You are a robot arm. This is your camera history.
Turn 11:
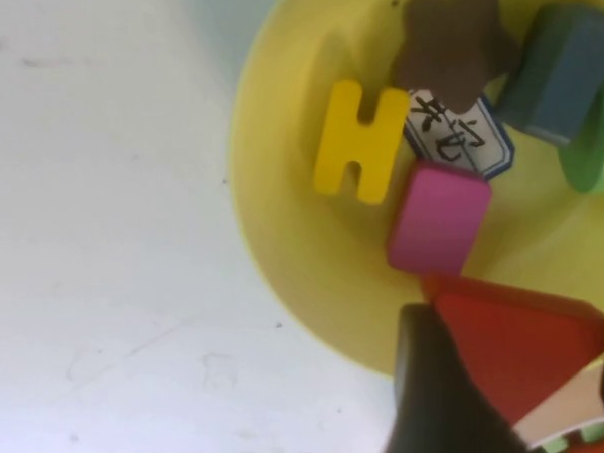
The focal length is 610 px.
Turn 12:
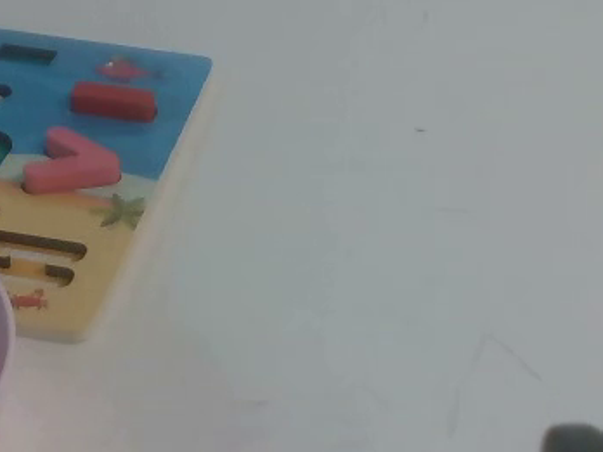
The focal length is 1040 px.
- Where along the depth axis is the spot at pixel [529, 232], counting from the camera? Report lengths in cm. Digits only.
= 36.7
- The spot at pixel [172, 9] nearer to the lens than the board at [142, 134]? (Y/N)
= N.
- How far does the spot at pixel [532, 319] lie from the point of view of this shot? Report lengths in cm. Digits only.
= 33.0
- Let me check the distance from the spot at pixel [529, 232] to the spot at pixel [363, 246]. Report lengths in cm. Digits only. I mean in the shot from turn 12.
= 5.8
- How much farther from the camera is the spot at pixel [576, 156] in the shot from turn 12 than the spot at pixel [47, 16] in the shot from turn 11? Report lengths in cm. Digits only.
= 22.2
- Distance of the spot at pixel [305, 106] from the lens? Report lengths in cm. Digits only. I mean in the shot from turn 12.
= 42.9
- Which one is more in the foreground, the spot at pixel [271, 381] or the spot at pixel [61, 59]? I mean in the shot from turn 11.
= spot at pixel [61, 59]
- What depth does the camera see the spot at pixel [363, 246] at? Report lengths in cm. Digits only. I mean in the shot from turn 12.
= 35.6
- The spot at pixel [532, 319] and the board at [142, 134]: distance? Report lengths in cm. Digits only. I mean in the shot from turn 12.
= 16.2
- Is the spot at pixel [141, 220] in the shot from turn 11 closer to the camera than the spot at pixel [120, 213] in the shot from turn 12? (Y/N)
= Y.
